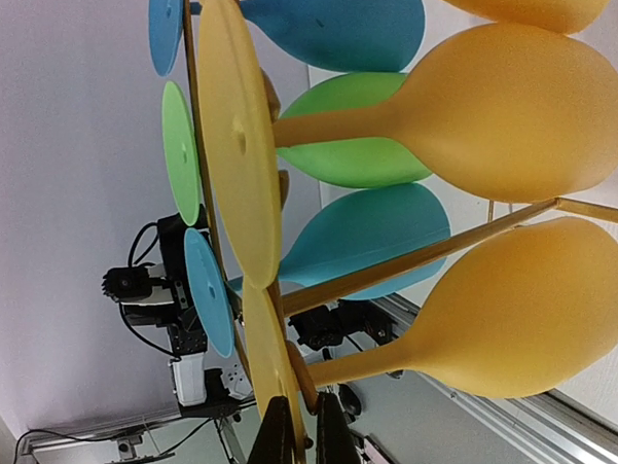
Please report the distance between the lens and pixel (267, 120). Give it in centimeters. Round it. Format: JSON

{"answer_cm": 7}

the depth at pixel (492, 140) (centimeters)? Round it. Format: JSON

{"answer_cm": 10}

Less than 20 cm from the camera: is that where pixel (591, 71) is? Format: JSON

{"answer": true}

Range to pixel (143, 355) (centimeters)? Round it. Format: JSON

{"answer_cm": 74}

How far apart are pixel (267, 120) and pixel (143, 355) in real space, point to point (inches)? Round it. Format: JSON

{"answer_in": 33}

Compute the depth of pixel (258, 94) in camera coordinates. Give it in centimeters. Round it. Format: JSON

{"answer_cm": 7}

